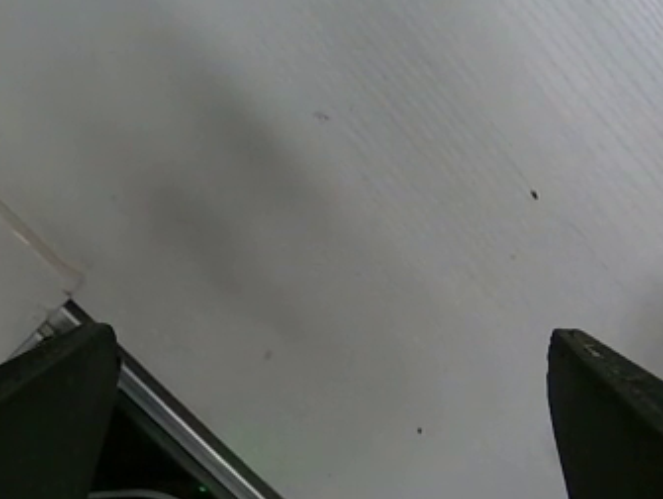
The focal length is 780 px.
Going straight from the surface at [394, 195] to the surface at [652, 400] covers twenty-one centimetres.
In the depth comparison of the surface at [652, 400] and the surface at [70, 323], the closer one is the surface at [652, 400].
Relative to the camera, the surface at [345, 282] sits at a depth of thirty-two centimetres.
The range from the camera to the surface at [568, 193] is thirty centimetres.
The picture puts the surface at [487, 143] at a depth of twenty-nine centimetres.
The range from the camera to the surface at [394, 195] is thirty centimetres.
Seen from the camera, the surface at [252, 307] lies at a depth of thirty-three centimetres.
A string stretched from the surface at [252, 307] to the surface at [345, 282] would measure four centimetres.
